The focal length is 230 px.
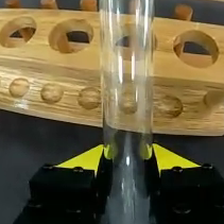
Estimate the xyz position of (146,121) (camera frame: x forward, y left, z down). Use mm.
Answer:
(94, -14, 4)

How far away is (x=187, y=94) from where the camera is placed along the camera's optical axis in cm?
16.0

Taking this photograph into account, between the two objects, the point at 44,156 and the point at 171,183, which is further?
the point at 44,156

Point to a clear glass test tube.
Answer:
[125, 30]

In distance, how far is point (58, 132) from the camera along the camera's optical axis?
173 millimetres

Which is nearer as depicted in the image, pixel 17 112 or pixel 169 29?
pixel 169 29

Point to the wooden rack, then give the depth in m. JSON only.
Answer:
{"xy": [94, 48], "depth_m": 0.095}

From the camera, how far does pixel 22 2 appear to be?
8.79 inches

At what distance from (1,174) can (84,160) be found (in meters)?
0.106

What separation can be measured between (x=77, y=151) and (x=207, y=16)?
0.601ft

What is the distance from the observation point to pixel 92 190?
0.076 meters

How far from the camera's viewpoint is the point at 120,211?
0.324 feet

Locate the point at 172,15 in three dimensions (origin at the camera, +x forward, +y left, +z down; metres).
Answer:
(0.206, -0.061, -0.097)

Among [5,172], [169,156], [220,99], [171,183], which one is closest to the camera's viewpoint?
[171,183]

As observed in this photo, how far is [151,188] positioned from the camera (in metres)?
0.096

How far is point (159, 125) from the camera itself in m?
0.159

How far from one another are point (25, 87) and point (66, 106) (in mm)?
38

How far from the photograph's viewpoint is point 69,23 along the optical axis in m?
0.105

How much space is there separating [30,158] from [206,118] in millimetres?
136
